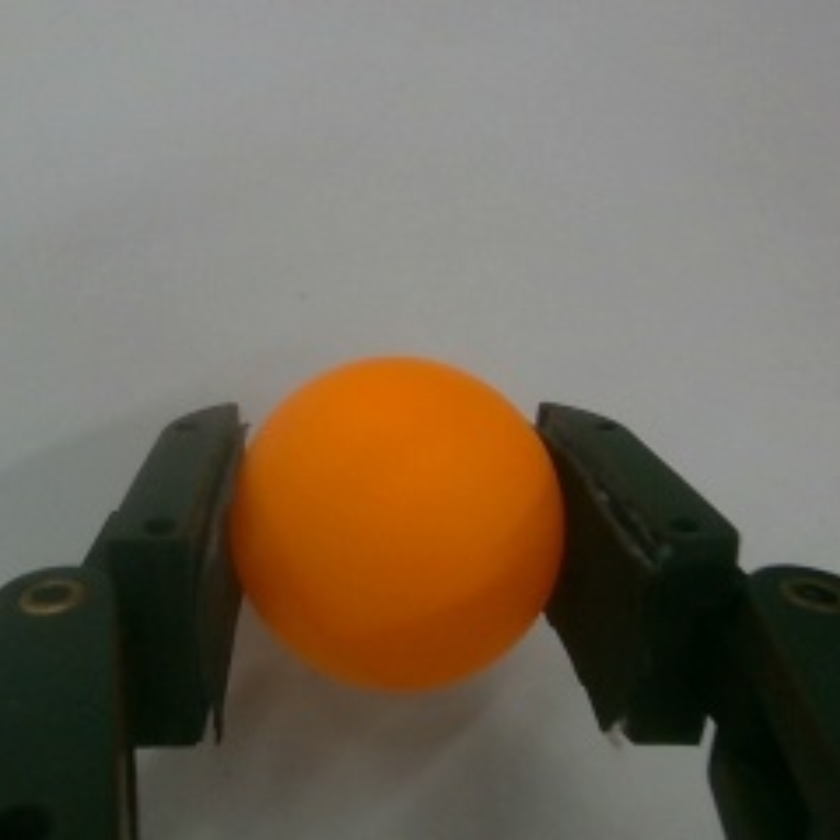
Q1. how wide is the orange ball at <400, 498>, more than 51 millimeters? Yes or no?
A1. No.

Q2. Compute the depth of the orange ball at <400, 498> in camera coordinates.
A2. About 6.9 centimeters from the camera.

